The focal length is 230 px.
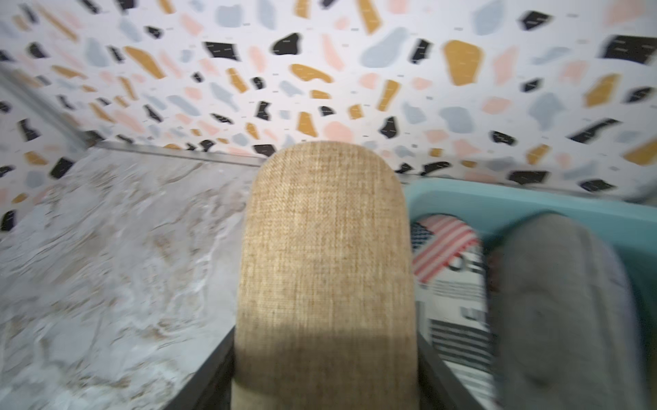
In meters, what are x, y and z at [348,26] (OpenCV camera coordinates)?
(0.032, -0.209, 0.289)

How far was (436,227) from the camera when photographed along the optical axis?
21.2 centimetres

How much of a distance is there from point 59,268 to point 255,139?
41.4cm

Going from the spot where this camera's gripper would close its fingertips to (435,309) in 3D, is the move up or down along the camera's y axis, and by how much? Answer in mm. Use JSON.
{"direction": "down", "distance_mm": 23}

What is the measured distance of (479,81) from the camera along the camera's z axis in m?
0.302

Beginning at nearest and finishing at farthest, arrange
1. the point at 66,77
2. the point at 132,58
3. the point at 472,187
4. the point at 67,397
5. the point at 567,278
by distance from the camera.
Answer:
1. the point at 567,278
2. the point at 472,187
3. the point at 67,397
4. the point at 132,58
5. the point at 66,77

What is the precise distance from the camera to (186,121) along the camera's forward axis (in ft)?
1.626

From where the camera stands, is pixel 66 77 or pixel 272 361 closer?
pixel 272 361

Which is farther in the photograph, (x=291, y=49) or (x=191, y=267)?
(x=191, y=267)

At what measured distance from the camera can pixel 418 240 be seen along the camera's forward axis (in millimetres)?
212

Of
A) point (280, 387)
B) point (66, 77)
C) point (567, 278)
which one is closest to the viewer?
point (280, 387)

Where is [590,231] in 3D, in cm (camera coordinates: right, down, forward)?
(19.0, 1.8, 16.3)

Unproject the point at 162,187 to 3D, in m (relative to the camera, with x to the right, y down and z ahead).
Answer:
(-0.345, -0.034, 0.491)

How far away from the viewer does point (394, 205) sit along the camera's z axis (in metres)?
0.077

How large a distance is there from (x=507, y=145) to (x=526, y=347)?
315 mm

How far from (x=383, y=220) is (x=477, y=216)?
0.190 metres

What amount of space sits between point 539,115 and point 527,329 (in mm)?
298

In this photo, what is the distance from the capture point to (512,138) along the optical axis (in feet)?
1.152

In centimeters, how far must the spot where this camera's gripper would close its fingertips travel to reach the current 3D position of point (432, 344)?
10.7

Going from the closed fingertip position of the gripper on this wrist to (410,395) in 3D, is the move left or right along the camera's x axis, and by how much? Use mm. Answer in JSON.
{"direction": "right", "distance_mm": 25}

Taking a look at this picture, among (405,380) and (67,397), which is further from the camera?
(67,397)

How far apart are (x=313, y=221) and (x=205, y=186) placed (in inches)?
18.58

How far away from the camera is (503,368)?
0.519 feet

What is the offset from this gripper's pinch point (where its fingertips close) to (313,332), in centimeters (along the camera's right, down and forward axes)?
(-0.4, -1.5, -2.7)

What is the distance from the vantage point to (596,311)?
13.5 centimetres

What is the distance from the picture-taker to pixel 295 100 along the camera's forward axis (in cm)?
39.4

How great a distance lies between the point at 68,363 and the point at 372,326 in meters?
0.497
